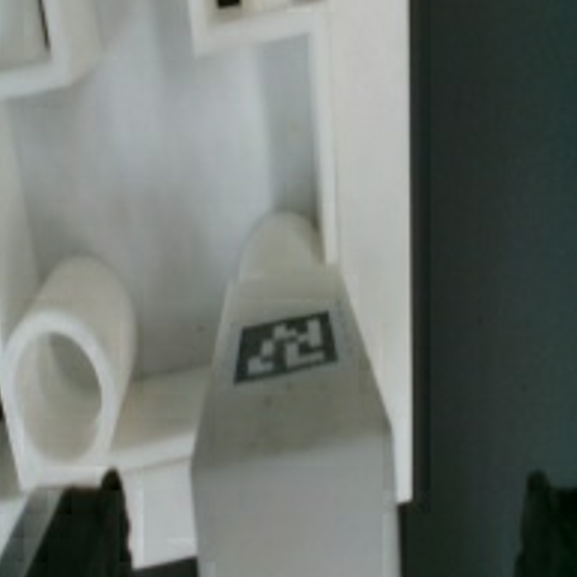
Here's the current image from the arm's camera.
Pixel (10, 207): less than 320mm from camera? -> Yes
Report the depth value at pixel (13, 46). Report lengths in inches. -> 5.1in
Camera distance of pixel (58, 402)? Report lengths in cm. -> 16.0cm
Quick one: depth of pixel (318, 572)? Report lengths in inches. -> 3.1in
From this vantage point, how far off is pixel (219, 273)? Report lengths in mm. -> 164mm
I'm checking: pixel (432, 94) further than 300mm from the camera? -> No
